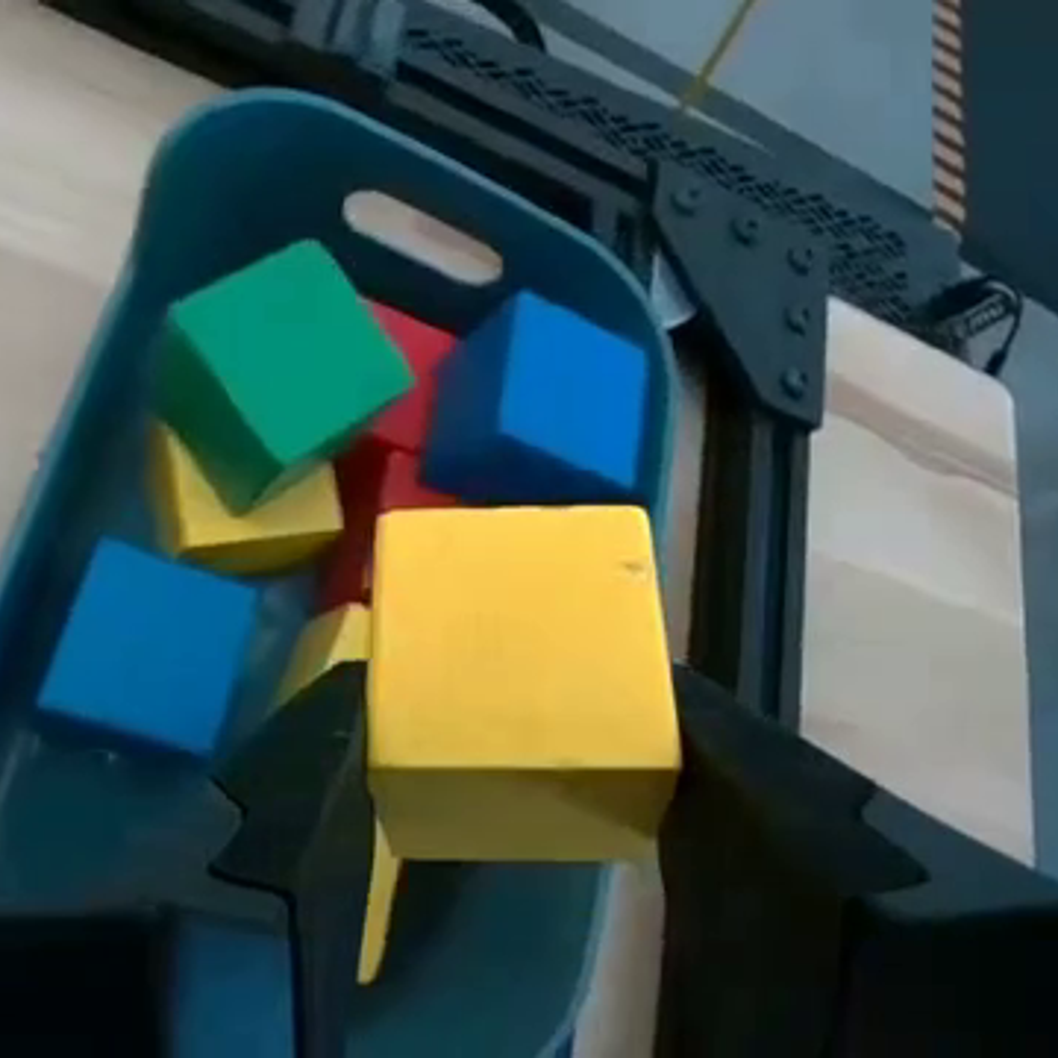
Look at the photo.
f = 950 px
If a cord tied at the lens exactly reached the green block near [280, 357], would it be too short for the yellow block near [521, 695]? No
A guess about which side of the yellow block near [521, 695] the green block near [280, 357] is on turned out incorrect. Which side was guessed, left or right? Right
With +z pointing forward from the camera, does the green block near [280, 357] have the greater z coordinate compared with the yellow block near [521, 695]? Yes
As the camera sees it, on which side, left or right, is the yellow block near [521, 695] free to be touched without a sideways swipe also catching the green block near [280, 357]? Right
